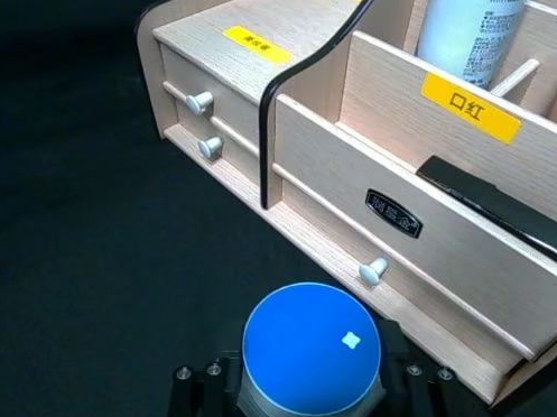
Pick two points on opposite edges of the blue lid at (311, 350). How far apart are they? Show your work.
Physical size ≈ 4.5 cm
Endpoints: (311, 283), (311, 415)
Size in pixels = 415 - 283 = 132 px
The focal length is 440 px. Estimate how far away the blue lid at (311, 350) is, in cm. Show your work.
Distance from the camera = focal length * physical size / size in pixels = 440 * 4.5 / 132 = 15.0 cm
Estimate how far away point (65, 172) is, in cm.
30.3
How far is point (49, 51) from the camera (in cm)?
40.7
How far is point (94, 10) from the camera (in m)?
0.464
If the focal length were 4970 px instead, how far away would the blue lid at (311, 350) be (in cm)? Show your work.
Distance from the camera = focal length * physical size / size in pixels = 4970 * 4.5 / 132 = 169.4 cm
